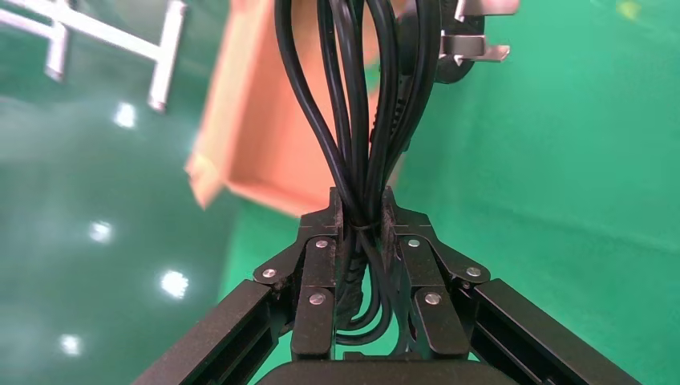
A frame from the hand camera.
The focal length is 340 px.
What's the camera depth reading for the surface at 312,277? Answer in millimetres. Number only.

101

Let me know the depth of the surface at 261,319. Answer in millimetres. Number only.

97

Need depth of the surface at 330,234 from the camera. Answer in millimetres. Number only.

125

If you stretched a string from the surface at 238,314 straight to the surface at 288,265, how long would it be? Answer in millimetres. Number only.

24

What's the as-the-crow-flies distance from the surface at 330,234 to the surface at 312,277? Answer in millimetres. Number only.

27

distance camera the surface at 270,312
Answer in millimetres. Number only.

100

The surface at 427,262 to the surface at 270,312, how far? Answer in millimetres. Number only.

50

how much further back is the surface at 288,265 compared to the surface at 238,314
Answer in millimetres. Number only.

20

